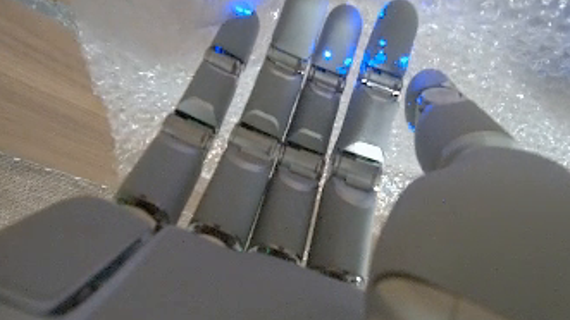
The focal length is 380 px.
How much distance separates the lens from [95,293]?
62 mm

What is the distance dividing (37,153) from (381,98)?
39.9 cm

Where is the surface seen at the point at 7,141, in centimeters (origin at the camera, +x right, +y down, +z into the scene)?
(-26.6, -1.6, 38.6)

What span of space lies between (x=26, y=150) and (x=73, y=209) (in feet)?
1.288

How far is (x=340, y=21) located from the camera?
134 mm

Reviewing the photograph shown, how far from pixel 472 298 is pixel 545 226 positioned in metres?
0.015

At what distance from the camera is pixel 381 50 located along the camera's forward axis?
0.415ft

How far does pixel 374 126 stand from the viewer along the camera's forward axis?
12.3 centimetres

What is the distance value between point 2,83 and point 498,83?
1.083 feet

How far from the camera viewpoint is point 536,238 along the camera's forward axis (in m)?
0.048

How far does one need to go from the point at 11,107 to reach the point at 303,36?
0.975 feet

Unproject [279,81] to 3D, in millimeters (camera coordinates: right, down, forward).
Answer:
(-1, -24, 125)

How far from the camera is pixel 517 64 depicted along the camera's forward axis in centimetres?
18.3

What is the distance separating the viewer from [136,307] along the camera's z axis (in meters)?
0.061

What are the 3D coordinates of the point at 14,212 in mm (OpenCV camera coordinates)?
(-282, 51, 418)

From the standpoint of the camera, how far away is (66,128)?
344 mm

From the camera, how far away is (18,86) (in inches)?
11.49

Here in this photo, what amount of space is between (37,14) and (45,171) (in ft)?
0.885
